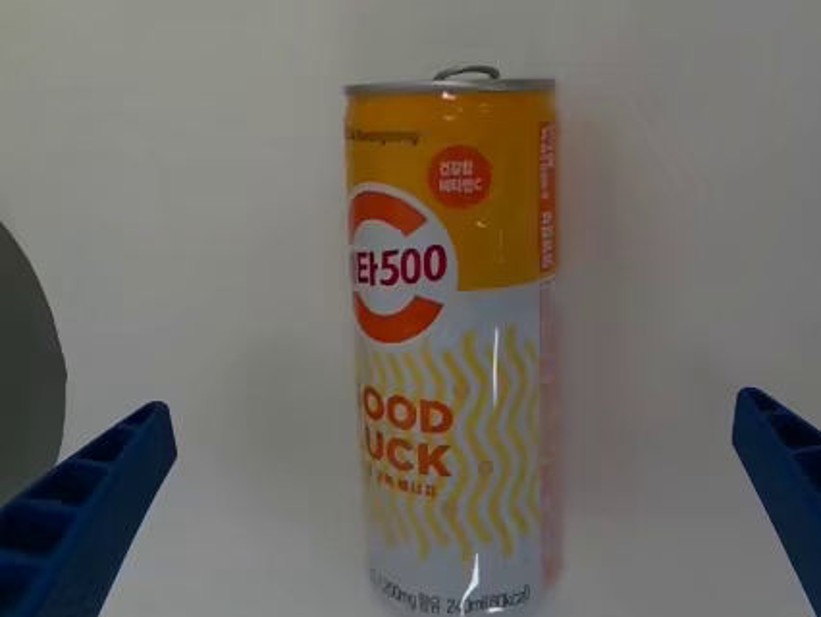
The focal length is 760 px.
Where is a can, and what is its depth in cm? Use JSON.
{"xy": [451, 213], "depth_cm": 16.4}
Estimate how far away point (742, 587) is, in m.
0.202
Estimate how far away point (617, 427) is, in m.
0.210
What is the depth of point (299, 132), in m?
0.233
